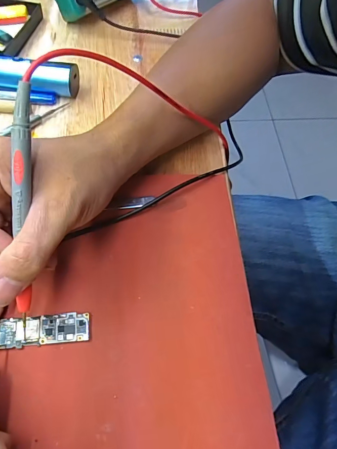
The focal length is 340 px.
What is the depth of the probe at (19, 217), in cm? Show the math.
Edge pixels: (24, 80), (24, 340)
Physical size ≈ 14.7 cm
Size in pixels = 340 − 80 = 260 px
Depth = focal length × physical size / size in pixels = 340 × 14.7 / 260 = 19.2 cm
